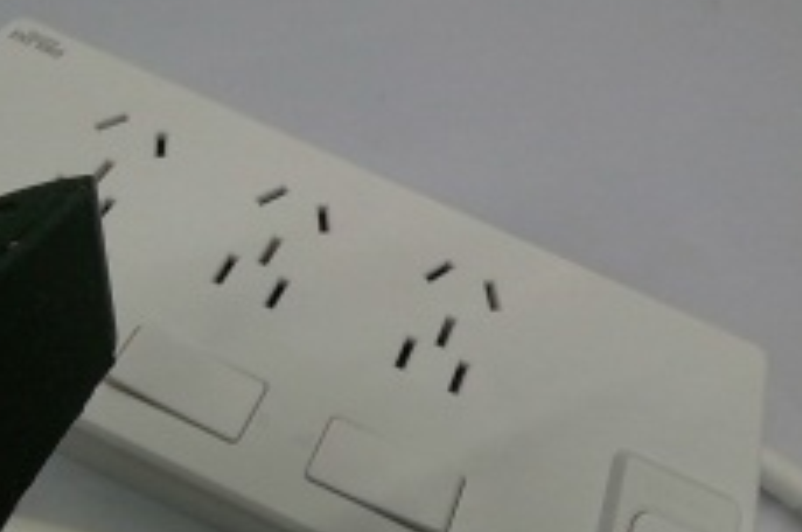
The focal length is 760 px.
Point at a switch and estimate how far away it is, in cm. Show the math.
Location: (372, 467)
Endpoints: (319, 443), (452, 507)
Size in pixels = sqrt((452 - 319)**2 + (507 - 443)**2) = 148 px
Actual size ~ 2.9 cm
Distance = focal length * actual size / size in pixels = 760 * 2.9 / 148 = 14.9 cm
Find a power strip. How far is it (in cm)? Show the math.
Location: (404, 397)
Endpoints: (203, 517), (360, 169)
Size in pixels = sqrt((360 - 203)**2 + (517 - 169)**2) = 382 px
Actual size ~ 8.7 cm
Distance = focal length * actual size / size in pixels = 760 * 8.7 / 382 = 17.3 cm
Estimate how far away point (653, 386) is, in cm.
17.5
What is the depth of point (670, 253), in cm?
23.2
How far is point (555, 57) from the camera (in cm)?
27.5
